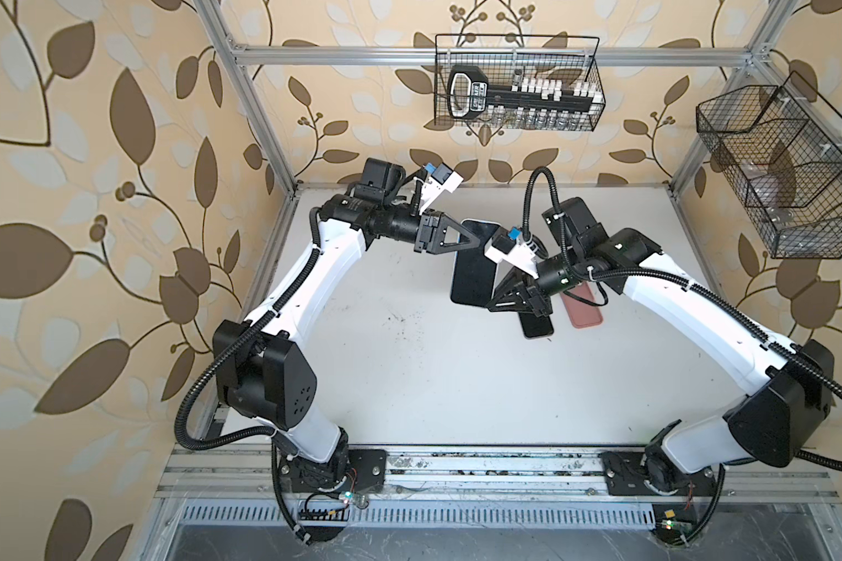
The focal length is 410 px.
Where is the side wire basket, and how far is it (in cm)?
(761, 140), 87.8 cm
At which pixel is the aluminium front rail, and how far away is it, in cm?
(524, 480), 74.8 cm
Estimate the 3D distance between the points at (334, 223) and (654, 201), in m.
0.992
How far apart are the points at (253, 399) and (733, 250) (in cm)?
108.1
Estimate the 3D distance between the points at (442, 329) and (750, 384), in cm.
61.3
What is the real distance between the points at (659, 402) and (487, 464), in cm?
38.1
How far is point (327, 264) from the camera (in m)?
0.513
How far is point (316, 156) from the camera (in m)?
1.190
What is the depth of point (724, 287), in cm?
105.9
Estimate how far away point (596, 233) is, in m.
0.605
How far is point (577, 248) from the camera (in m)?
0.593
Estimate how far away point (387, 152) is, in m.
1.169
